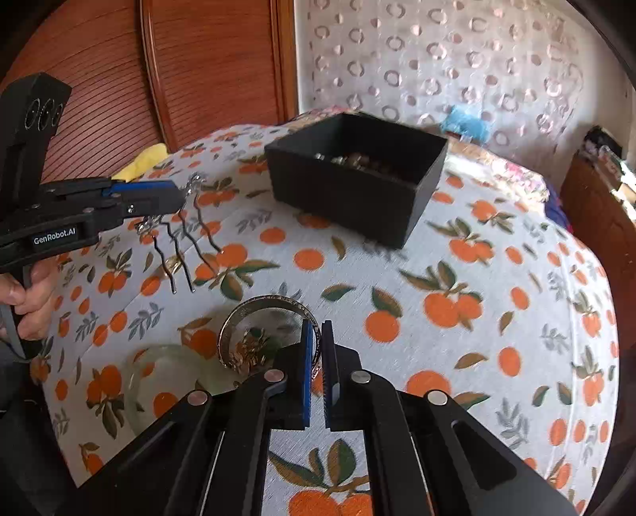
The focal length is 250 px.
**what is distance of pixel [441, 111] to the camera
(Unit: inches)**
56.6

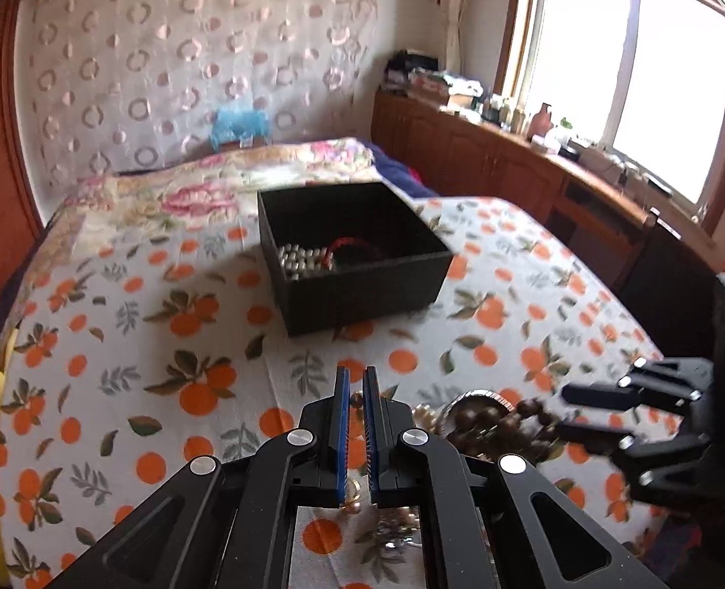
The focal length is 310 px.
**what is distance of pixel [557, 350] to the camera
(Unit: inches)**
9.7

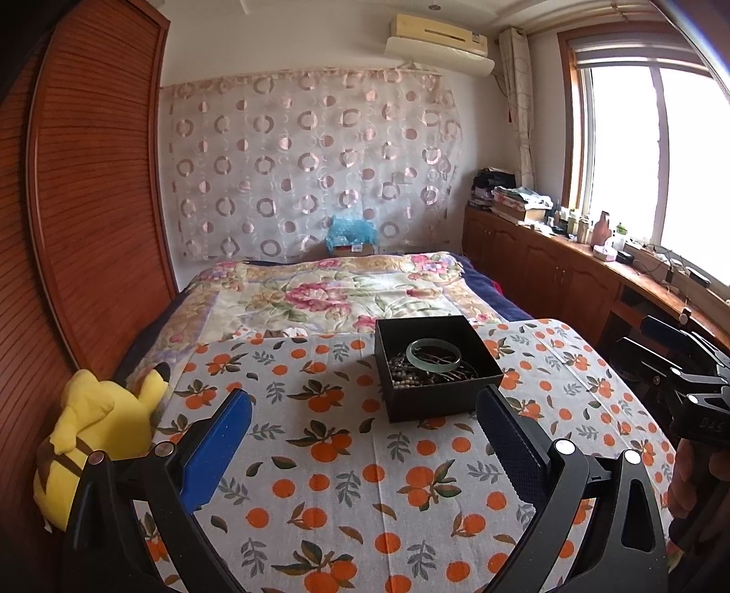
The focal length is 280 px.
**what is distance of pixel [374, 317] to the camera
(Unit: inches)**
40.1

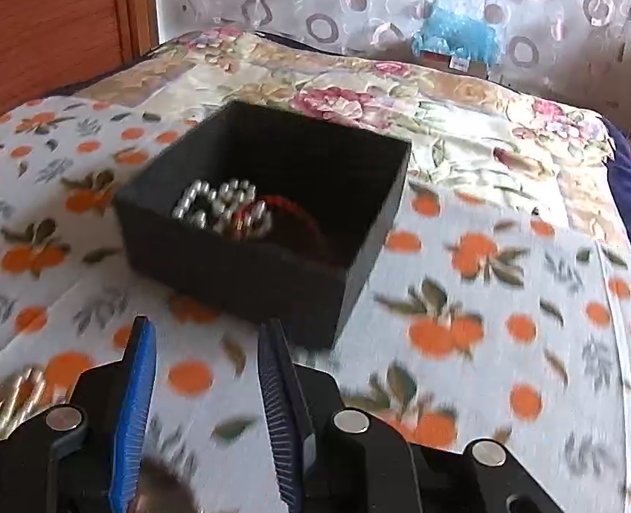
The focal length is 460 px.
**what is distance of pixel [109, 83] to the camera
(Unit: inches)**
38.5

